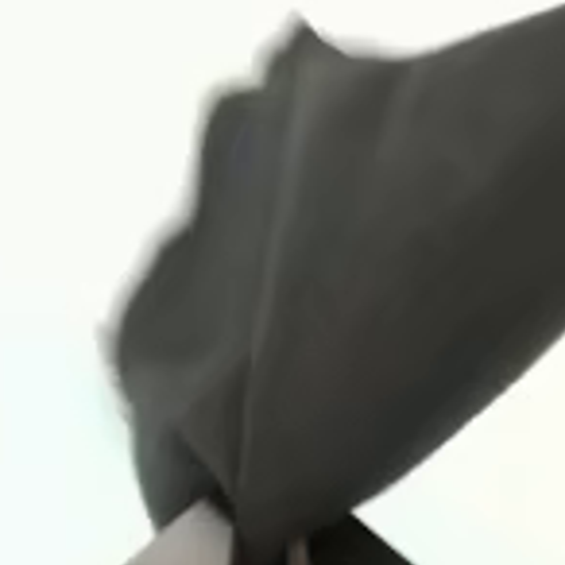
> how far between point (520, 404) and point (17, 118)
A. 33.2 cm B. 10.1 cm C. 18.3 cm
A.
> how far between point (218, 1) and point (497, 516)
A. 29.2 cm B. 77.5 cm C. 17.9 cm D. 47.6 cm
A.
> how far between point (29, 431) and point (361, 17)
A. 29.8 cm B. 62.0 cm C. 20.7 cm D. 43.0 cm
A.
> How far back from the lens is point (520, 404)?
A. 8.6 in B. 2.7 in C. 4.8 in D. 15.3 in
D.
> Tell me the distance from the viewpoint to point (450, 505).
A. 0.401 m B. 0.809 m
A.
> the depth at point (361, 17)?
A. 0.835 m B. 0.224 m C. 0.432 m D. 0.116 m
C.
